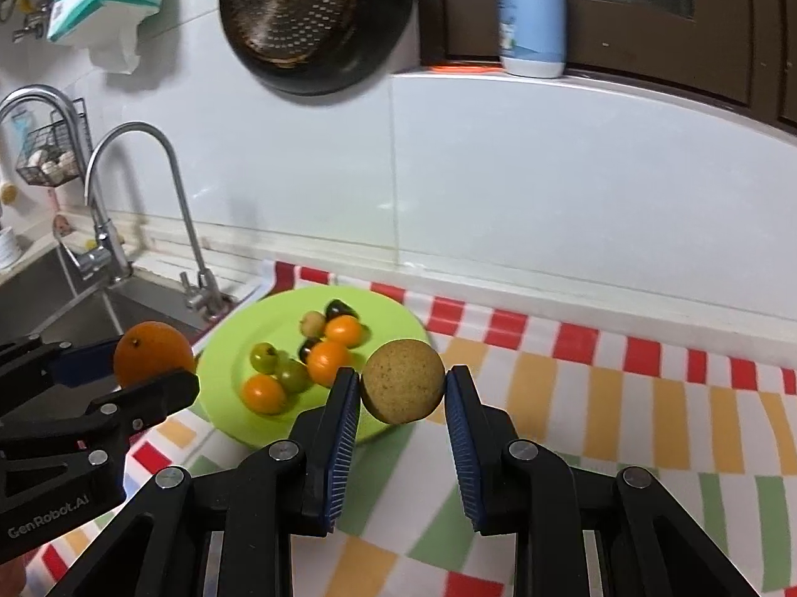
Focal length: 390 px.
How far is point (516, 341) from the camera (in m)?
0.374
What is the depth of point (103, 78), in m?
0.467
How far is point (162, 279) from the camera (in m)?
0.529
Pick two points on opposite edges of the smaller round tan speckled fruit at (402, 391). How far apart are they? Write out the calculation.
Real size: about 2.7 cm
Edges: (401, 424), (404, 338)
Apparent size = sqrt((404 - 401)^2 + (424 - 338)^2) = 86 px
